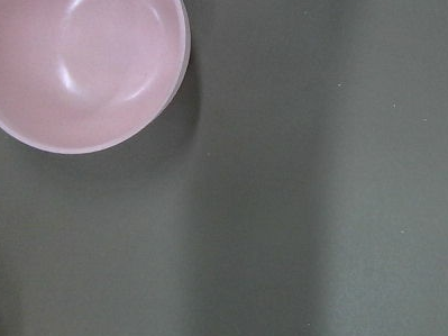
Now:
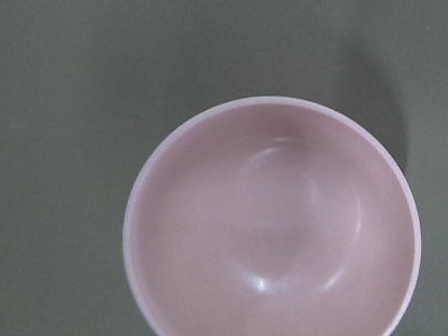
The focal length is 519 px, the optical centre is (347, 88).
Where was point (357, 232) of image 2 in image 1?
[170, 61]
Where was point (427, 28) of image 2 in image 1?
out of view
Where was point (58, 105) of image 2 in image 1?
out of view
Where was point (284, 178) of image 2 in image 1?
[112, 17]
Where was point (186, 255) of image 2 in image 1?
[22, 68]
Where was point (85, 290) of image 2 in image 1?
out of view
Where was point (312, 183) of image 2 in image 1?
[135, 22]
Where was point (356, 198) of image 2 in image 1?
[170, 34]
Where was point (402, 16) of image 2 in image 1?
out of view
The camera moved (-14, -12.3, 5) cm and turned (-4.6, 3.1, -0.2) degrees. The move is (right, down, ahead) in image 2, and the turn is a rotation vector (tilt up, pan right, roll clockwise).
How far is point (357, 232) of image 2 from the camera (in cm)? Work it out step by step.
In image 1: (170, 61)
Lens distortion: small
Corrected for the turn = (170, 61) rotated by (4.6, -3.1, 0.2) degrees = (137, 17)
Parallax in x = 137 - 357 = -220 px
Pixels from centre = 137 - 347 = -210 px
Depth = (focal length · move right - pixels from centre · move ahead) / parallax = (519 · (-14) - (-210) · 5) / (-220) = (-7266 - (-1050)) / (-220) = -6216 / (-220) = 28.3 cm
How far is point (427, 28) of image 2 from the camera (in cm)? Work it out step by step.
In image 1: out of view, so can't triangulate
Depth ≈ 28.0 cm
